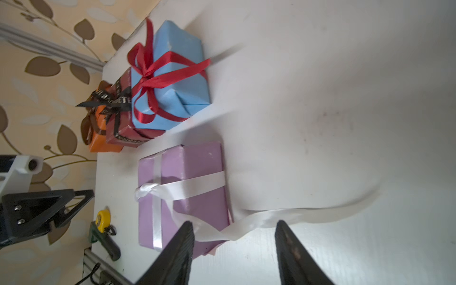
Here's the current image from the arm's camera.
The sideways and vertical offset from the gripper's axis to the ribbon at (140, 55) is 162 millimeters left and 86 millimeters up.
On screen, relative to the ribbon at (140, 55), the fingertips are lower.
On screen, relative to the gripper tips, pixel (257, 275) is lower.
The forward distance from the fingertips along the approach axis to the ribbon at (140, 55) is 244 millimeters.
